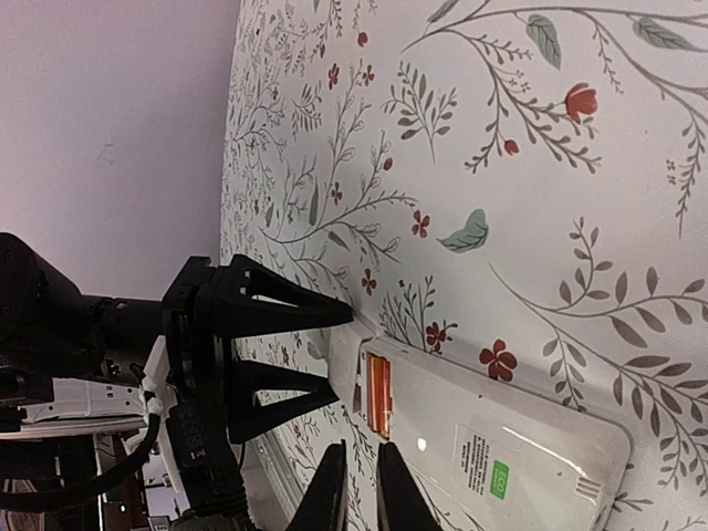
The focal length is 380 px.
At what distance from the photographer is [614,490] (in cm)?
8.0

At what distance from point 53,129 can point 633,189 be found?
2.345ft

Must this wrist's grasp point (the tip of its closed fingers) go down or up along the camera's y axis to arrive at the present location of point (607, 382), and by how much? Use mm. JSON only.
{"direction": "up", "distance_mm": 18}

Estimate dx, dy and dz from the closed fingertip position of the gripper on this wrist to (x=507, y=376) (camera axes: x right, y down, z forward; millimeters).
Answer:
(54, -12, 33)

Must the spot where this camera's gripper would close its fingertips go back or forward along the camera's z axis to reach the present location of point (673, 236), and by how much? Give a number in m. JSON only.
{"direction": "back", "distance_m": 0.020}

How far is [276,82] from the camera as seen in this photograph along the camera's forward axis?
329 millimetres

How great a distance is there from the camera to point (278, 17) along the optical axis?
322 millimetres

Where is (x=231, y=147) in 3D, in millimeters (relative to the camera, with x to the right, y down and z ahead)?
(-181, -169, 513)

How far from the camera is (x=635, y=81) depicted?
76mm

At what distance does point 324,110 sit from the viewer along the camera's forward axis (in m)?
0.241

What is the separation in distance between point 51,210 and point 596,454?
743mm

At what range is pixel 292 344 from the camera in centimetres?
32.9

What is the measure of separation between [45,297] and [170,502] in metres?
3.925

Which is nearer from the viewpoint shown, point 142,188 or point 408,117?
point 408,117

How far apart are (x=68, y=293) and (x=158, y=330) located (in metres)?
0.056

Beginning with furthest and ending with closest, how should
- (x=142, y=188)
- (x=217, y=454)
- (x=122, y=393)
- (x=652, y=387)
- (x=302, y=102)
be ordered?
1. (x=142, y=188)
2. (x=122, y=393)
3. (x=302, y=102)
4. (x=217, y=454)
5. (x=652, y=387)

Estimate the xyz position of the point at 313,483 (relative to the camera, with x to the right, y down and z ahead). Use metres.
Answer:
(-0.009, 0.047, 0.071)

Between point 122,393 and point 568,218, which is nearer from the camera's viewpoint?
point 568,218

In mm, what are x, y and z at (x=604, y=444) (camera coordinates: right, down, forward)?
(70, 51, 82)

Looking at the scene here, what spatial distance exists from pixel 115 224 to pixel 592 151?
687 millimetres

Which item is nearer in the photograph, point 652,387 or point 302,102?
point 652,387

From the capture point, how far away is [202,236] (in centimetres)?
65.1

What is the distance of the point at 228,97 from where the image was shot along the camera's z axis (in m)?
0.573

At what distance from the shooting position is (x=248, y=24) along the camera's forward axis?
433mm

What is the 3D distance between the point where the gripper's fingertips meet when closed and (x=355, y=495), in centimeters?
19.2

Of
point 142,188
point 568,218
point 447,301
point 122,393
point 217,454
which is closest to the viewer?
point 568,218

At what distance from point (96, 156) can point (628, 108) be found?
684 millimetres
